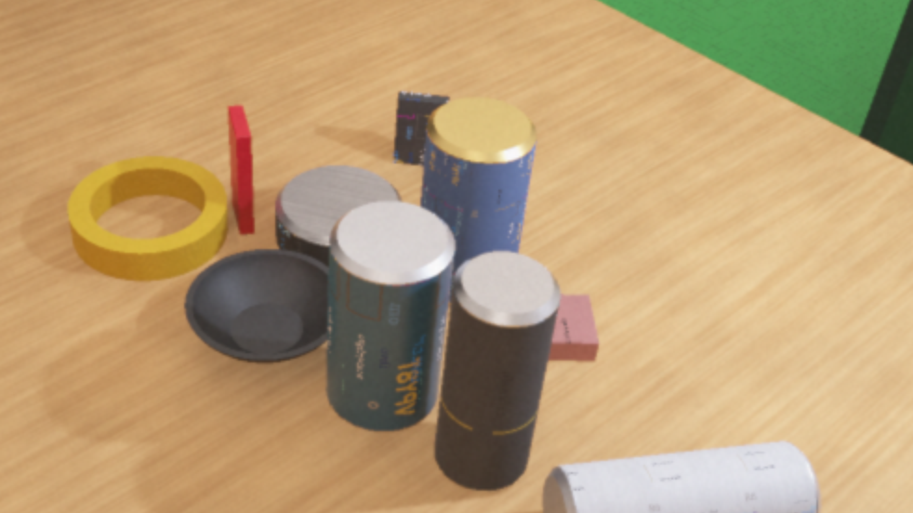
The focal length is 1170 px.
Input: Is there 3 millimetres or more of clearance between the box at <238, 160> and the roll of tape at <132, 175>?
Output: yes
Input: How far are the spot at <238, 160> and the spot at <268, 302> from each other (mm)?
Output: 93 millimetres
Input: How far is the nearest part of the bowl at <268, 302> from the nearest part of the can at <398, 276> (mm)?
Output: 5 millimetres
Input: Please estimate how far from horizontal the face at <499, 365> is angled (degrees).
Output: 90 deg
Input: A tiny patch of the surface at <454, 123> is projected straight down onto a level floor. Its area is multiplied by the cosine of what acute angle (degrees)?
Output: 0 deg
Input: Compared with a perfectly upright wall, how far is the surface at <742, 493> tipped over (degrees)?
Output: 60 deg
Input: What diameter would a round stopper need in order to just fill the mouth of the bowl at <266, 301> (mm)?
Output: 89 millimetres
